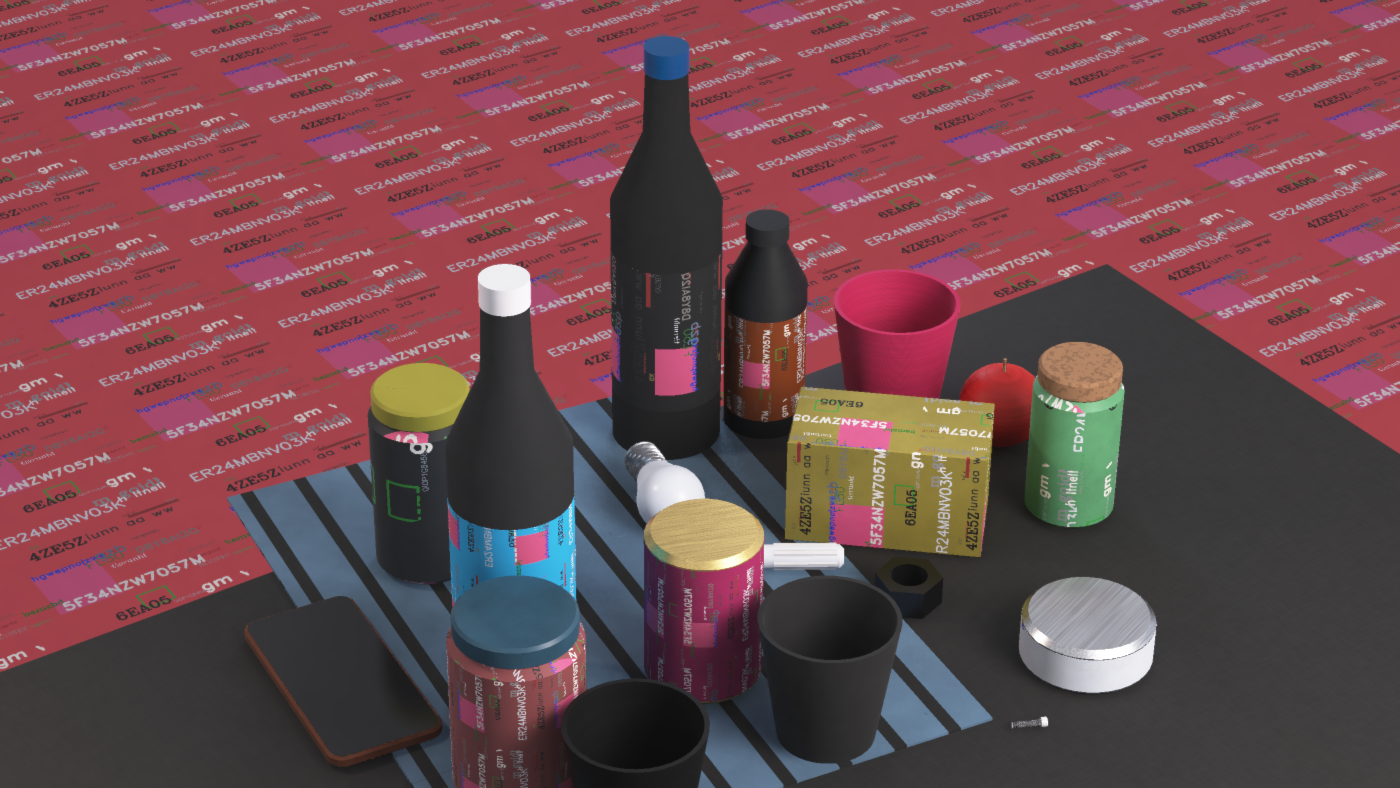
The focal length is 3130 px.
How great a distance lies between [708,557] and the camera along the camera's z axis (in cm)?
189.2

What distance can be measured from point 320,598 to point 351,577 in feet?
0.097

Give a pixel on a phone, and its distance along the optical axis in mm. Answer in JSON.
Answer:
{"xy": [342, 681], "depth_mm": 1952}

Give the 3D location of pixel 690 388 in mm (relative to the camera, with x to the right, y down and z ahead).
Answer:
(-7, -4, 2148)

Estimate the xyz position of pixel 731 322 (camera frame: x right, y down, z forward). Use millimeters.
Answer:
(22, -49, 2164)

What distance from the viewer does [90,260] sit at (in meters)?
4.182

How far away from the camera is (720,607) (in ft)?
6.248

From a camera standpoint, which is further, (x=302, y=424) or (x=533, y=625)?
(x=302, y=424)

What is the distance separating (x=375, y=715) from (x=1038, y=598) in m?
0.425

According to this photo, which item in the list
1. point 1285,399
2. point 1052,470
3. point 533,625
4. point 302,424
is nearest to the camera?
point 533,625

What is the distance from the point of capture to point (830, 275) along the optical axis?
4.162 meters

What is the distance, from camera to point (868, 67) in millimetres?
4673

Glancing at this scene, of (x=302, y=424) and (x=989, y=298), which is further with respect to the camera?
(x=989, y=298)

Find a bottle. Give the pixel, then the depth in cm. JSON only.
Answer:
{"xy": [764, 331], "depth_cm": 215.3}

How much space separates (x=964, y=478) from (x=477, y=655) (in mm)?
405

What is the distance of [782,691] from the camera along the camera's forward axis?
187.7 centimetres

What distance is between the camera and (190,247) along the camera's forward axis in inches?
165.86

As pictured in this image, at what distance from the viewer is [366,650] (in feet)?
6.491

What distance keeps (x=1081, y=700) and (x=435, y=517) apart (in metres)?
0.429
